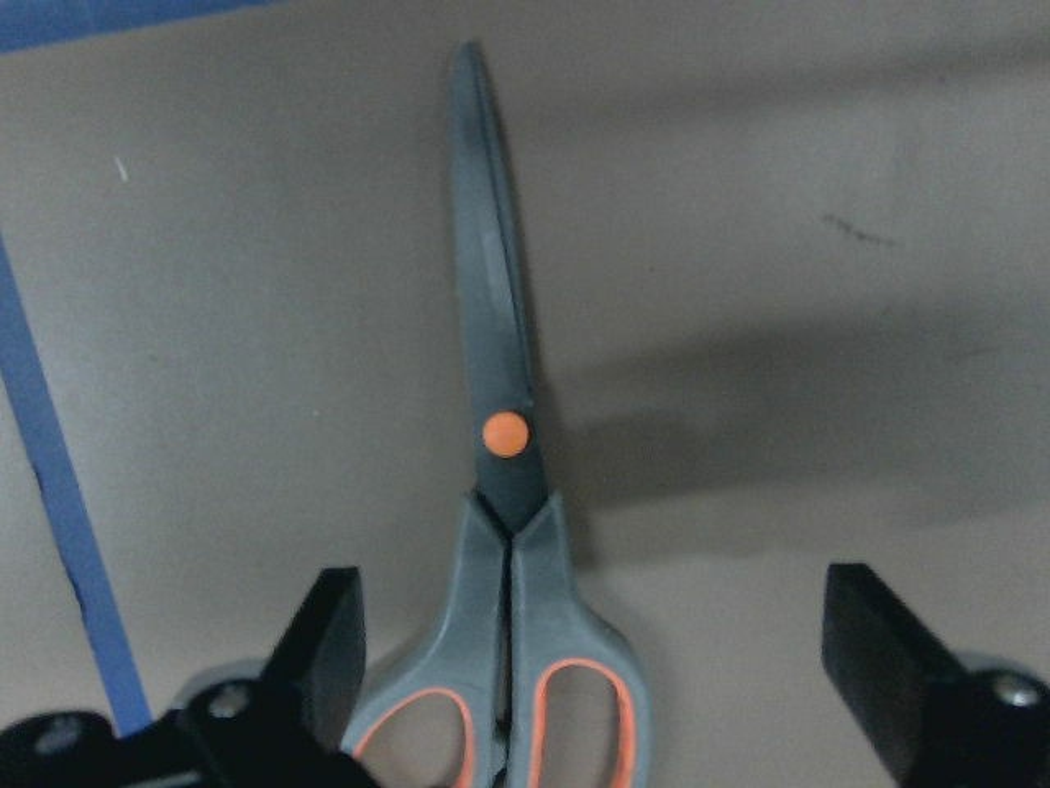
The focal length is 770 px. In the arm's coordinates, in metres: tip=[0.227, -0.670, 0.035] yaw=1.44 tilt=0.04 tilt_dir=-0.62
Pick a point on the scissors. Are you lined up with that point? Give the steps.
Scissors: at (507, 494)
Going straight down, the gripper lands at: (591, 536)
Offset right in the image ≈ -0.019 m
Offset up in the image ≈ 0.013 m
Image right, in the arm's axes = (cos(yaw), sin(yaw)) = (cos(1.44), sin(1.44)) = (0.130, 0.991)
Image up, in the arm's axes = (-sin(yaw), cos(yaw)) = (-0.991, 0.130)
Move = offset right × image right + offset up × image up = -0.019 × (0.130, 0.991) + 0.013 × (-0.991, 0.130) = (-0.015, -0.017) m
Target = tip + move = (0.227, -0.670) + (-0.015, -0.017) = (0.212, -0.687) m
Distance to move = √((-0.015)² + (-0.017)²) = 0.023 m
Lined up (within 0.02 m)? 0.023 ≥ 0.02, so no
